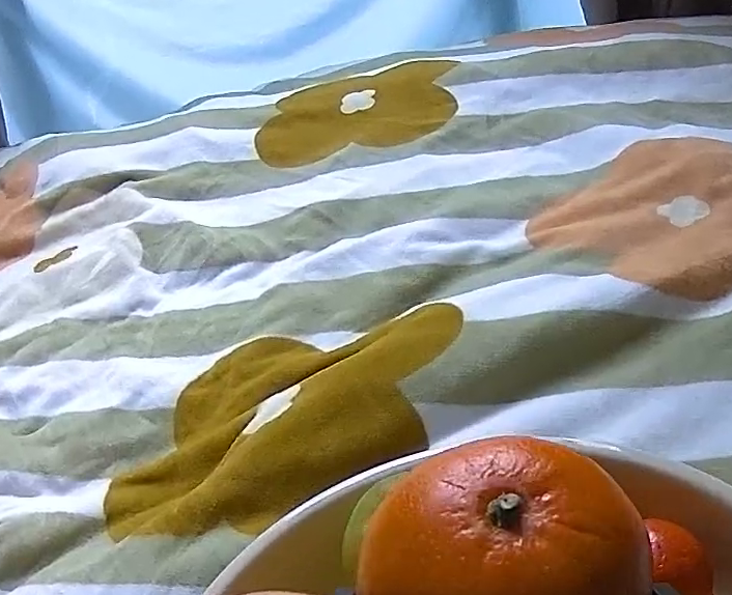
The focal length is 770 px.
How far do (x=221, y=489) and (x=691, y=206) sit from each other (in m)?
0.485

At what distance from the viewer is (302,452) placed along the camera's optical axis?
53.5cm

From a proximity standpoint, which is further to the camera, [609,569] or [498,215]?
[498,215]

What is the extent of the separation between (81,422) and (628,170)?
1.920 feet

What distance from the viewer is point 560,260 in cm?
65.1

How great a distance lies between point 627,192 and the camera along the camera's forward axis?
72.1cm

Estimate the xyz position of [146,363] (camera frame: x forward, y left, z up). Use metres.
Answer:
(0.714, 0.209, -0.056)

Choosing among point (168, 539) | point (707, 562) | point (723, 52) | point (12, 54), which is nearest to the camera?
point (707, 562)

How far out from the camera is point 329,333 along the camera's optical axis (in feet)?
2.197

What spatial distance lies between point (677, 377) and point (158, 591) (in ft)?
1.284

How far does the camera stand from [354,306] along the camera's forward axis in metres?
0.688

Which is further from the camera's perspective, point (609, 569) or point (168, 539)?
point (168, 539)

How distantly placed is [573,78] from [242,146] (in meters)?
0.432

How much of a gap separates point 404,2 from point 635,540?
4.567ft

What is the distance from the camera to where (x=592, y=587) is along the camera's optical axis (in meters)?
0.112

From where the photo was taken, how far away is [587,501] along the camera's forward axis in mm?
122

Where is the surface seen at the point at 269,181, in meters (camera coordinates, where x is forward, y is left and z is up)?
(0.914, 0.117, 0.139)

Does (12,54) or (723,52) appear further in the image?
(12,54)

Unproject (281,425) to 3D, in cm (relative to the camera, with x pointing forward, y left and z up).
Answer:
(55.6, 6.2, -9.1)

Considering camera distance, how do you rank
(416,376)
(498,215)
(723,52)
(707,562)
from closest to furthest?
(707,562)
(416,376)
(498,215)
(723,52)

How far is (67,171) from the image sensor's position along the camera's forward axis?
105.7 cm

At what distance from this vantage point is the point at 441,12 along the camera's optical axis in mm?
1390

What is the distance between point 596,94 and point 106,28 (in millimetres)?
971
